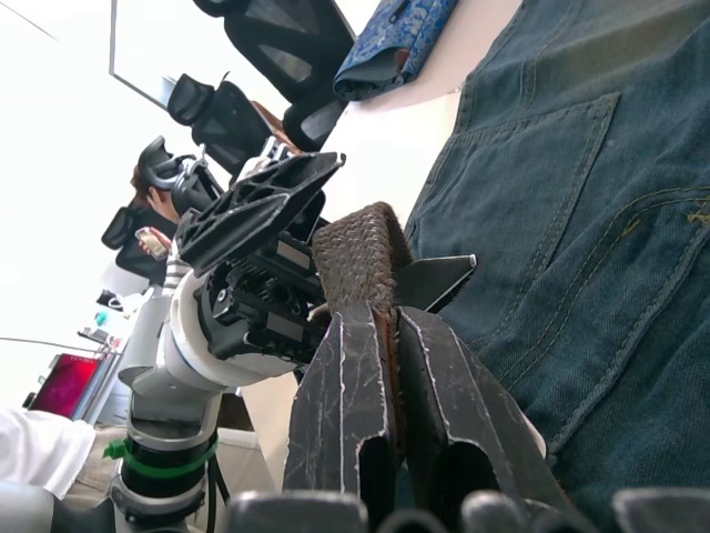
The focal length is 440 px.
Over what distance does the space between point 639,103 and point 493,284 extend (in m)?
0.133

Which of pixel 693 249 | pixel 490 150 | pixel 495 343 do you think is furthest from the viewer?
pixel 490 150

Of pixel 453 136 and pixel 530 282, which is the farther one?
pixel 453 136

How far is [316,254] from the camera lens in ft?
0.472

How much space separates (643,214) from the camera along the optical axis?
20.1 cm

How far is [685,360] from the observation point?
0.501 ft

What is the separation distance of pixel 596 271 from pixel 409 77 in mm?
457

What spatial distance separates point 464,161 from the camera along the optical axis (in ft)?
1.218

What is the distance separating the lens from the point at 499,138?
34.6cm

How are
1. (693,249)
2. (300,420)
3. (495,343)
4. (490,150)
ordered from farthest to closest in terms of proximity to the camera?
(490,150), (495,343), (693,249), (300,420)

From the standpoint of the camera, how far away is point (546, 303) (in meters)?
0.223

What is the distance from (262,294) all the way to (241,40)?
1.154m

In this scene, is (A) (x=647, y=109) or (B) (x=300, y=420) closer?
(B) (x=300, y=420)

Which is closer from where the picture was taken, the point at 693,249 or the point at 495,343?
the point at 693,249

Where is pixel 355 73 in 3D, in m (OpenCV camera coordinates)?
(0.002, -0.299, 0.671)

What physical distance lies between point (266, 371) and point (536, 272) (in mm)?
158

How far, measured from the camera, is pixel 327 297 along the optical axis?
13.4cm

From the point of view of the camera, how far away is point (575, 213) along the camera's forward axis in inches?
9.63

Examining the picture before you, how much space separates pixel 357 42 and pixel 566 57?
44.5cm

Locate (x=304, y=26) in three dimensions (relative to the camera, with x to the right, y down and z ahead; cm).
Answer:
(-12.1, -58.7, 105.2)

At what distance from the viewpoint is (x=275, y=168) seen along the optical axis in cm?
16.8

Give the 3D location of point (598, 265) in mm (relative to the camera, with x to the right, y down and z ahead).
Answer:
(117, -1, 208)
